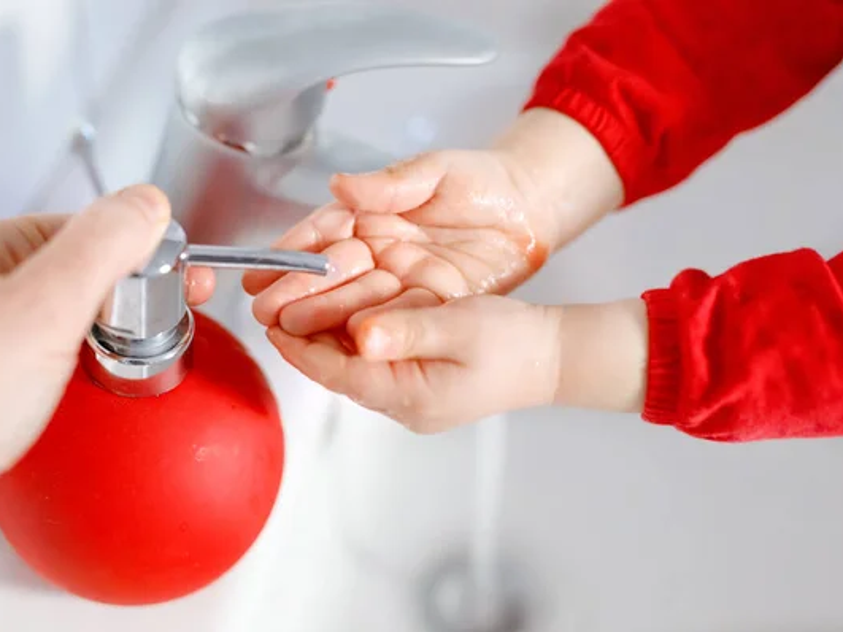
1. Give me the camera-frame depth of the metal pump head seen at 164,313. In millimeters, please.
about 465 mm
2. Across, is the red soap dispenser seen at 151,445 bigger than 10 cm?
no
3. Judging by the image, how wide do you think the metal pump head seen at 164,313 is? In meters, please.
about 0.032 m
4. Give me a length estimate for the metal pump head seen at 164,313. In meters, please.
about 0.073 m
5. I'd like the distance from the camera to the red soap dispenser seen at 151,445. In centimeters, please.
about 48.5 cm
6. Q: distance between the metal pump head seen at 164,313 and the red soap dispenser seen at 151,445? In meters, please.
about 0.046 m
